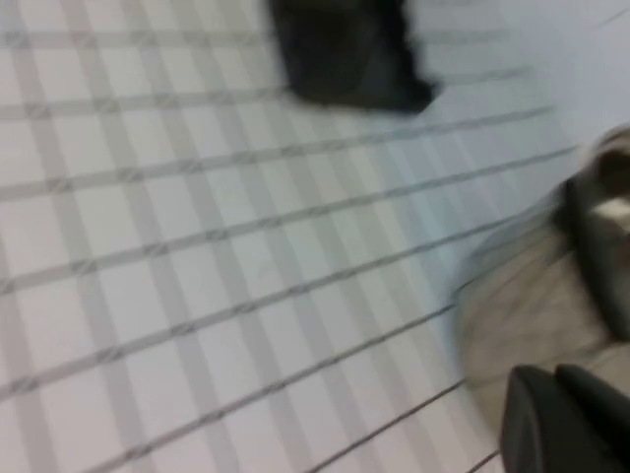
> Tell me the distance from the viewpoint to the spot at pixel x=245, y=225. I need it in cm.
37.2
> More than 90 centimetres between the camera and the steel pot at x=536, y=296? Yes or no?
No
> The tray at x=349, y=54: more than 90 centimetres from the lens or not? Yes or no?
No
